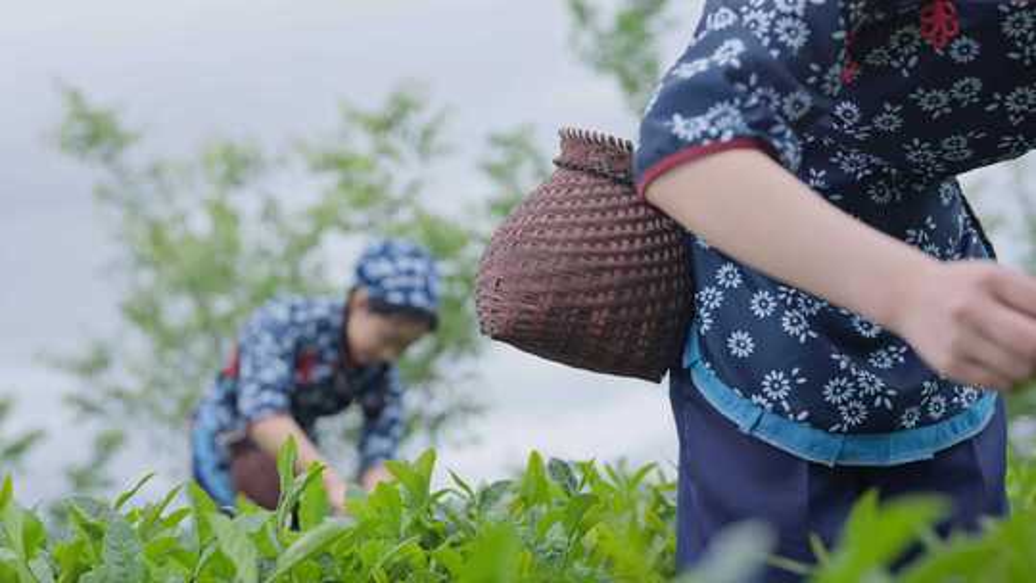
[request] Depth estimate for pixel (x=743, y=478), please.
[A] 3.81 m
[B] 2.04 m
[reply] B
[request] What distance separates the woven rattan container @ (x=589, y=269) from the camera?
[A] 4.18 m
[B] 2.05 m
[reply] B
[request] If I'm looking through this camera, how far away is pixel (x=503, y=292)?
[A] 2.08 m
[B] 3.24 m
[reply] A
